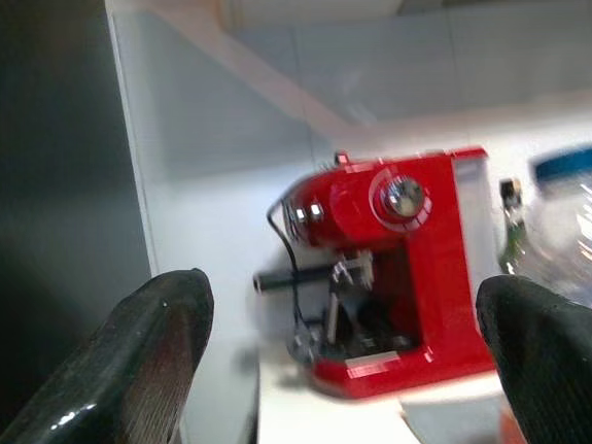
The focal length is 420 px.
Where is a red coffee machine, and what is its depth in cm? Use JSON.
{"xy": [396, 329], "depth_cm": 54.9}
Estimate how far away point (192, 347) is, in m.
0.087
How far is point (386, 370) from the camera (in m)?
0.487
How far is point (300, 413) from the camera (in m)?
0.467
